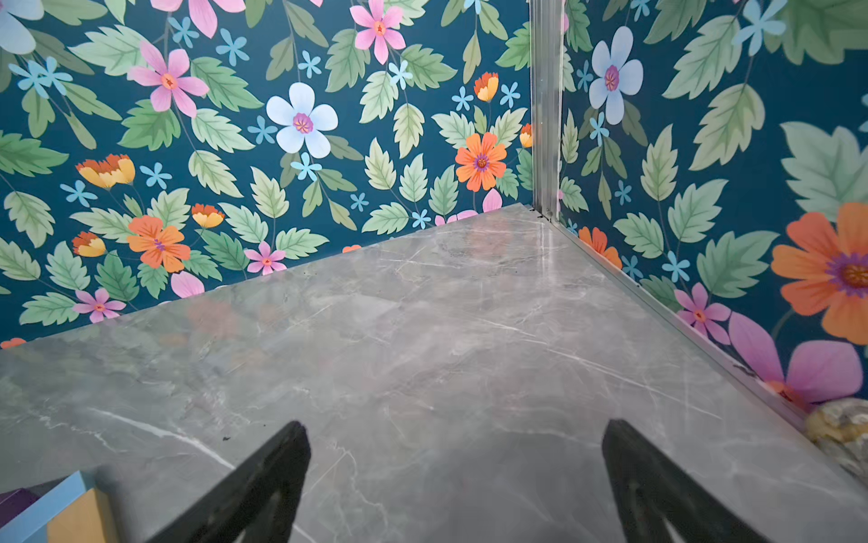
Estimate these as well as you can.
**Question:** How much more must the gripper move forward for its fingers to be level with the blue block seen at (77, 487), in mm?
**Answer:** 68mm

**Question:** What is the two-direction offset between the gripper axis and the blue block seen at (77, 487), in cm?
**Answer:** 26.7cm left / 14.7cm down

